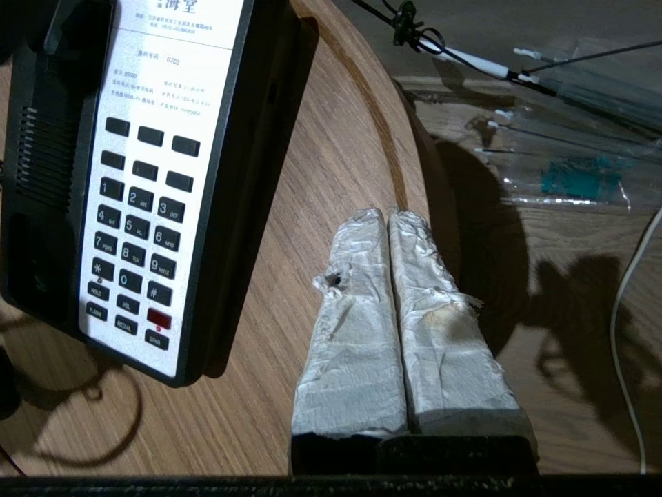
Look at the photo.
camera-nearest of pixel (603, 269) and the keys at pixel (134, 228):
The keys at pixel (134, 228)
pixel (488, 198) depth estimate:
0.75 m
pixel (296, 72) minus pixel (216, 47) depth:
0.03 m
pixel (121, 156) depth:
0.23 m
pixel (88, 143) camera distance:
0.23 m
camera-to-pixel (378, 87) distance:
0.21 m
